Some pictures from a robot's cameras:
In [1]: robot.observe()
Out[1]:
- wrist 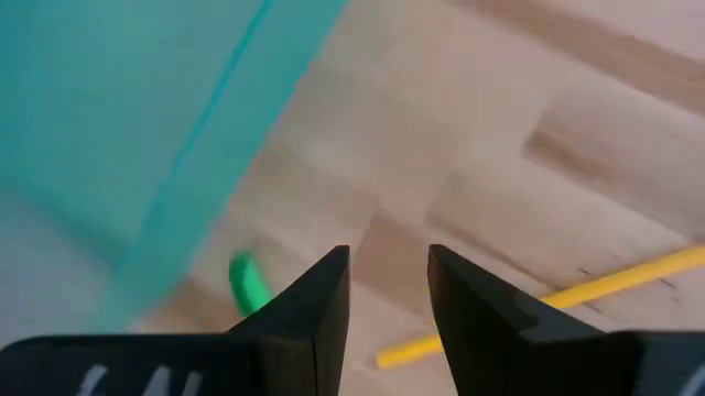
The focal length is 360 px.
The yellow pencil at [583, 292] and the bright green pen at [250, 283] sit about 0.160 meters from each other.
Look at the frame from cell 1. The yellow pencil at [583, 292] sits 0.161 meters from the camera.
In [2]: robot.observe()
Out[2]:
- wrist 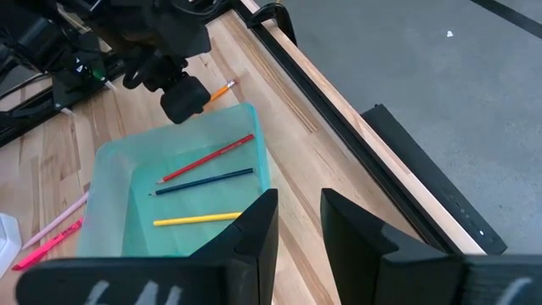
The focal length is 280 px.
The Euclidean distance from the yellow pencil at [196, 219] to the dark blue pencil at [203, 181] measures 0.058 meters.
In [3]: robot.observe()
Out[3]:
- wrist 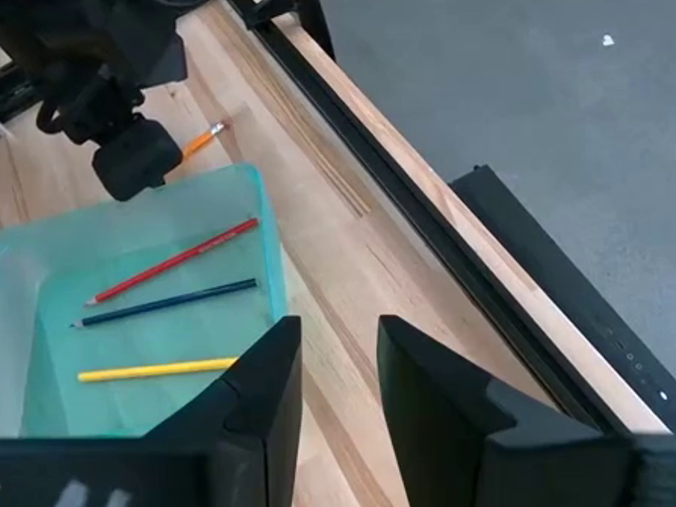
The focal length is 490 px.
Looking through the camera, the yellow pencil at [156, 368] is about 0.385 meters away.
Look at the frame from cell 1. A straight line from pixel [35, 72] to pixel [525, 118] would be 0.259 meters long.
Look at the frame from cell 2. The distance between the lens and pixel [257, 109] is 0.462 meters.
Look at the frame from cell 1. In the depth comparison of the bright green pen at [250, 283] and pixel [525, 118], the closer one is pixel [525, 118].
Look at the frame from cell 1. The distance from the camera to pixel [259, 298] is 0.186 meters.
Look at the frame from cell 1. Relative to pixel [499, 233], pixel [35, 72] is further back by 0.033 meters.
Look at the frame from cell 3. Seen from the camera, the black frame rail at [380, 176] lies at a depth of 0.426 meters.
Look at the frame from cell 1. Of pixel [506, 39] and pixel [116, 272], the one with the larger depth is pixel [116, 272].
